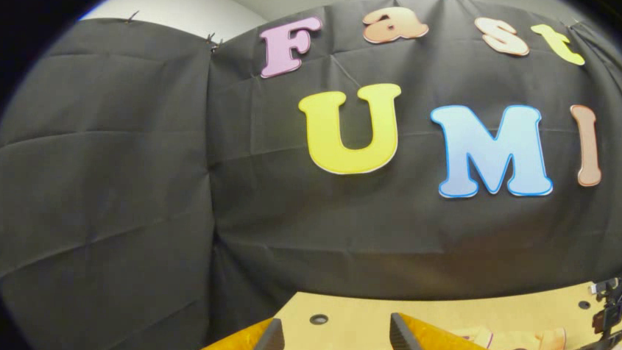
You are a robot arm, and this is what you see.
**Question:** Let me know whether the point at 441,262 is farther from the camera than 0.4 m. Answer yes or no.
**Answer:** yes

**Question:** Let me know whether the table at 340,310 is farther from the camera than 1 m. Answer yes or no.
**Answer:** no

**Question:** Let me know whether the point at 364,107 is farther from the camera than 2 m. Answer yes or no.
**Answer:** no

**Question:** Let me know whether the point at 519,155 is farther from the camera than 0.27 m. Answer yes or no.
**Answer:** yes

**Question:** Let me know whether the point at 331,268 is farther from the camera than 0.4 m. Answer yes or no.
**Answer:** yes

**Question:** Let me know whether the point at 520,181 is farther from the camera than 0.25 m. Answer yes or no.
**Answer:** yes

